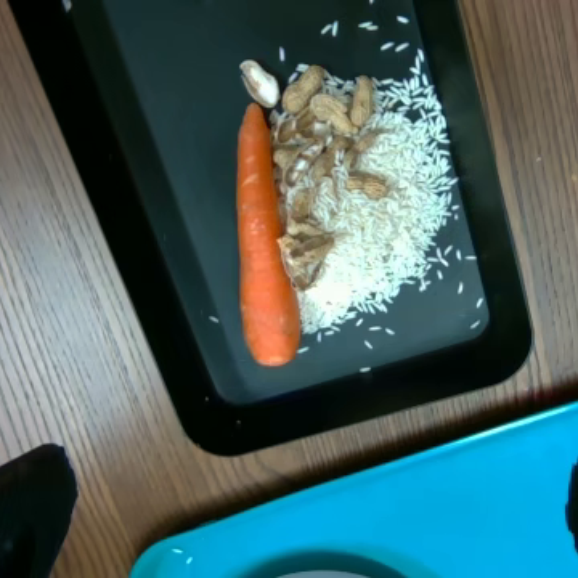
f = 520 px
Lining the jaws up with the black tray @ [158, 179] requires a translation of 8.9 cm left and 0.2 cm up.
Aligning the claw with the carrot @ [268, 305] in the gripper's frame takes 2.8 cm left and 5.3 cm down.
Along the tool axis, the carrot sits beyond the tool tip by 16.6 cm.
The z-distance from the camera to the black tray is 28.1 cm.
